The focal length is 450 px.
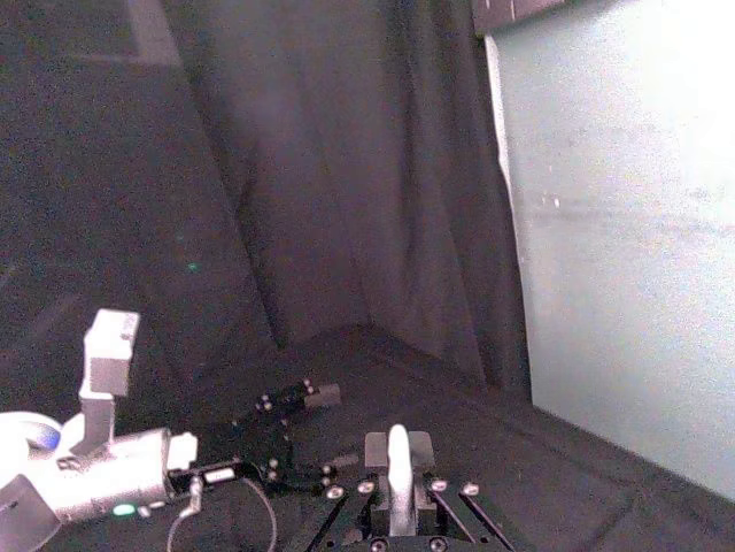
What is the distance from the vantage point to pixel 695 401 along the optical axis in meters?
0.681

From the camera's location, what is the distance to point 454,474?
1.536 ft

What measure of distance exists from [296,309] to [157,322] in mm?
246

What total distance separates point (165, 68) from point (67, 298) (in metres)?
0.385

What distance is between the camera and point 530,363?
944mm

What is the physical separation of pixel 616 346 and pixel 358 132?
22.90 inches

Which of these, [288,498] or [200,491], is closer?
[200,491]

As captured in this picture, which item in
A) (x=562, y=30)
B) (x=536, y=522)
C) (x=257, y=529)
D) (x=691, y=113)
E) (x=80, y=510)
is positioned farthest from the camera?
(x=562, y=30)

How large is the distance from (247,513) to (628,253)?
64.7 centimetres

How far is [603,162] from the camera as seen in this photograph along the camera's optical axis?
0.691 m

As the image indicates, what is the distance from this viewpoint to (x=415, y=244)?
0.885m

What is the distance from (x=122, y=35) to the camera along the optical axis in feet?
2.126

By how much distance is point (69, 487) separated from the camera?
1.082 ft

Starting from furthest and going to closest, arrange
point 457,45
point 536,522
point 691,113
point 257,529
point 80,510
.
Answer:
point 457,45 → point 691,113 → point 257,529 → point 536,522 → point 80,510

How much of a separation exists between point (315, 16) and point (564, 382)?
80.8 cm

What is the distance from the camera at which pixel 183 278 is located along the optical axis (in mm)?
760

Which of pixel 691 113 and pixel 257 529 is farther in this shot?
pixel 691 113

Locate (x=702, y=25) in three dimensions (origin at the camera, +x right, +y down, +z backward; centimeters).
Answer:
(40.3, -30.1, -53.9)

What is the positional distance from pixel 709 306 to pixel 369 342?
51.8 centimetres

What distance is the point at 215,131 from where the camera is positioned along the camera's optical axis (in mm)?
731

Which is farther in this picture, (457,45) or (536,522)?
(457,45)

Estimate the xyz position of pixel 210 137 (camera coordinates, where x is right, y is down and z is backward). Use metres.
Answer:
(-0.253, -0.226, -0.730)

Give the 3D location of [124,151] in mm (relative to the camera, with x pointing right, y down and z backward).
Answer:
(-367, -190, -681)
